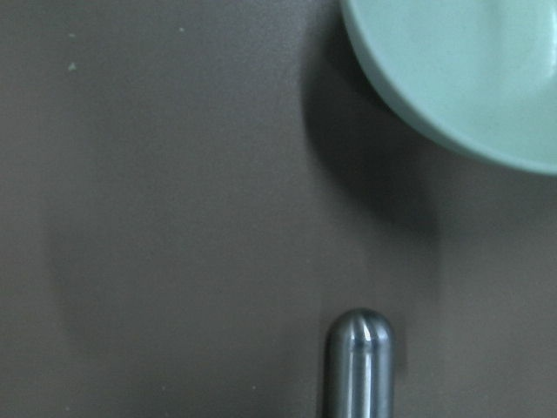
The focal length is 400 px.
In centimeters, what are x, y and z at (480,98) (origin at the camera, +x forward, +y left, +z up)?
(16.6, -8.3, 4.5)

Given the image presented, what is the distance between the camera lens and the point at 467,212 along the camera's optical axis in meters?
0.17

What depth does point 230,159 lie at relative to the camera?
167 millimetres

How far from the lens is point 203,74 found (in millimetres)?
166

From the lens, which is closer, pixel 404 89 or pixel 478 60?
pixel 404 89

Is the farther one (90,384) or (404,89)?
(90,384)

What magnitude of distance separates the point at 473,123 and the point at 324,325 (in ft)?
0.33

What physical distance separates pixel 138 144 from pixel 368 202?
98mm

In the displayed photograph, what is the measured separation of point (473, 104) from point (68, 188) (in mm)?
170

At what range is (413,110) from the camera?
0.369 feet

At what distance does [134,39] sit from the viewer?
0.17m

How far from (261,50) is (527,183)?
0.13 meters

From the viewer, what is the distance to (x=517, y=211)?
0.17m

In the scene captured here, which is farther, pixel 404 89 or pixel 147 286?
pixel 147 286

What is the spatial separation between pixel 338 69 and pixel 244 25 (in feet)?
0.14

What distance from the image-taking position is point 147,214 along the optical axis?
0.545ft

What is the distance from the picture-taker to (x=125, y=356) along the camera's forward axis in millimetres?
167

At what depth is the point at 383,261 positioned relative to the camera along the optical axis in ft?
0.56

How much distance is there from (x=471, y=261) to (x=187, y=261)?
0.12m

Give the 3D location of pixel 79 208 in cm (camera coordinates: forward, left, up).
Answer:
(16.5, 8.2, 0.0)

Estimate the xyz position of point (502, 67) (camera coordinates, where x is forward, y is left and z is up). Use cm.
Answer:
(16.7, -9.3, 5.8)
